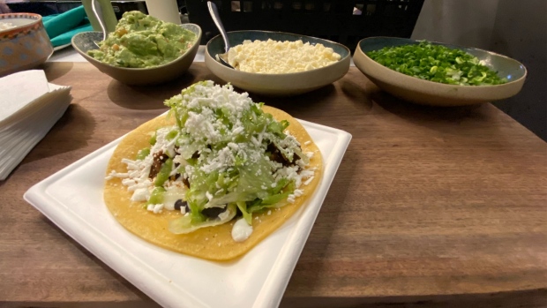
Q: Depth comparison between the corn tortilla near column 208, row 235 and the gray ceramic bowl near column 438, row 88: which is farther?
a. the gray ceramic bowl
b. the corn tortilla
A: a
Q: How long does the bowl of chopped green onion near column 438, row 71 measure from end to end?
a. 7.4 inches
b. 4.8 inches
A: a
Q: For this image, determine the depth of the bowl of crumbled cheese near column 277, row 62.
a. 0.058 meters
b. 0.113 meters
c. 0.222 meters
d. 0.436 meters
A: d
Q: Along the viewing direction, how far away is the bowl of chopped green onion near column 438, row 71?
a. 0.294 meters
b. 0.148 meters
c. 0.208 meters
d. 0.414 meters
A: d
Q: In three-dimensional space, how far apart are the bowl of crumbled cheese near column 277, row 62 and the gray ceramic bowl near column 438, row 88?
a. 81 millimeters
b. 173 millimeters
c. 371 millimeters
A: b
